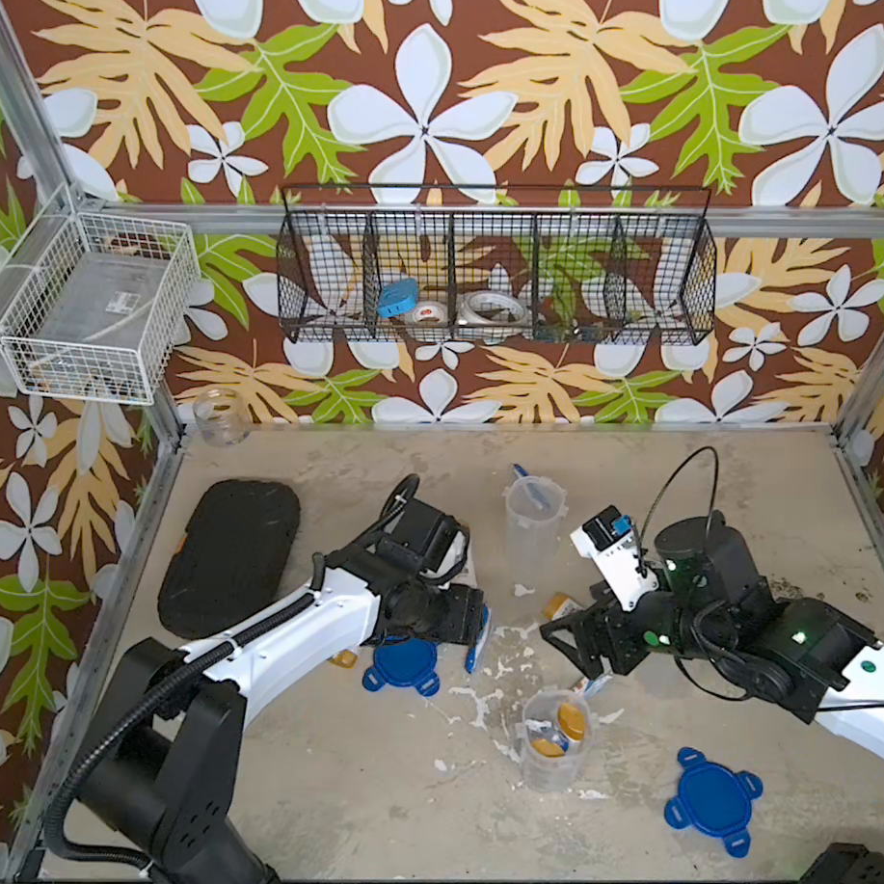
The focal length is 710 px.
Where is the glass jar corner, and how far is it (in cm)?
(224, 415), 124.7 cm
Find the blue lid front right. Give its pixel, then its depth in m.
(715, 799), 0.840 m
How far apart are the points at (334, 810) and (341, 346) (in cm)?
69.0
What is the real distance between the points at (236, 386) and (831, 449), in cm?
102.9
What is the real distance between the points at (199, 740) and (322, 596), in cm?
16.0
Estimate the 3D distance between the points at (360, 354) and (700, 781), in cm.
80.1
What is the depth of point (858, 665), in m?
0.508
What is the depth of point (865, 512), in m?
1.151
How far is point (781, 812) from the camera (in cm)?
83.9
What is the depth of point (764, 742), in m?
0.893
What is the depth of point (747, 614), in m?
0.566
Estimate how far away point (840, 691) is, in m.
0.499
